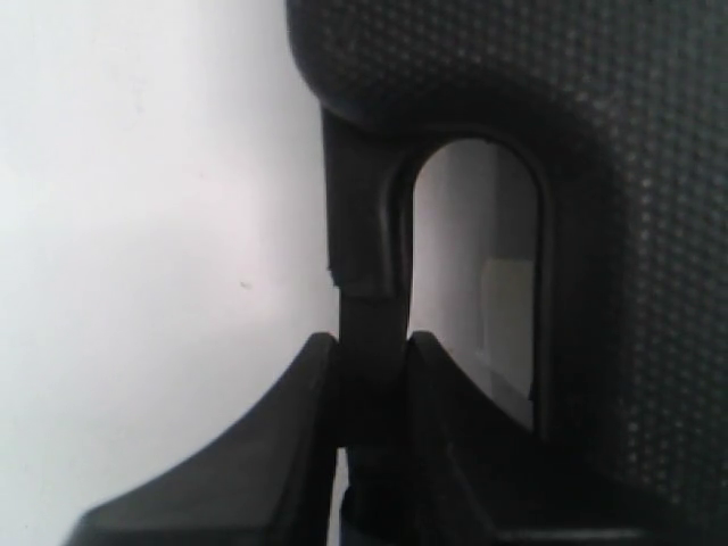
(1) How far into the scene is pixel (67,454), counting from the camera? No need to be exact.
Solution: 7 inches or so.
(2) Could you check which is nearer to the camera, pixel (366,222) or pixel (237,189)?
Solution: I'd say pixel (366,222).
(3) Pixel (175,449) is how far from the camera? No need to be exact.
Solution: Roughly 6 inches from the viewpoint.
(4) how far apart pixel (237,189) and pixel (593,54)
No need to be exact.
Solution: Close to 4 inches.
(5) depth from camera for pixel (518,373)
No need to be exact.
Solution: Roughly 5 inches from the viewpoint.
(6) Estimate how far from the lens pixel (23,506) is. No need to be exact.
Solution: Estimated at 7 inches.
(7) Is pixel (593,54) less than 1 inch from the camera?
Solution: no
